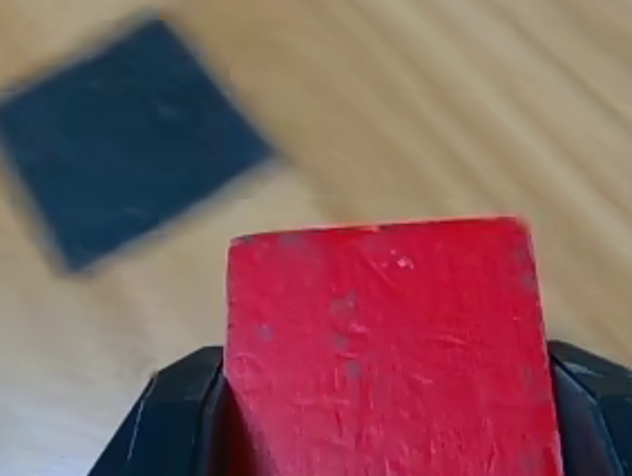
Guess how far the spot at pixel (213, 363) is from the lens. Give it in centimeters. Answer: 11.3 cm.
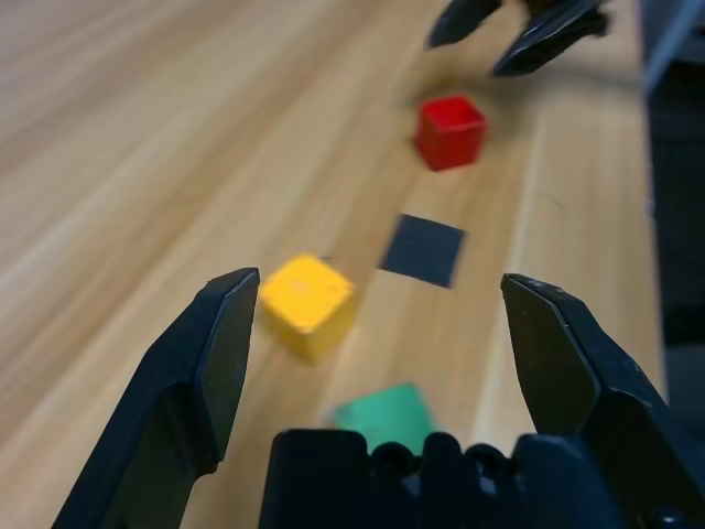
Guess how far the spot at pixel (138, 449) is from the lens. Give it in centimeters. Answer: 6.5 cm.
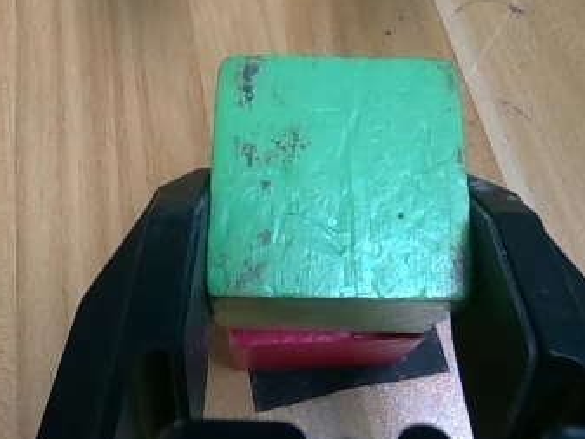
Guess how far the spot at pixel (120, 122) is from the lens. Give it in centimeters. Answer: 20.3 cm.
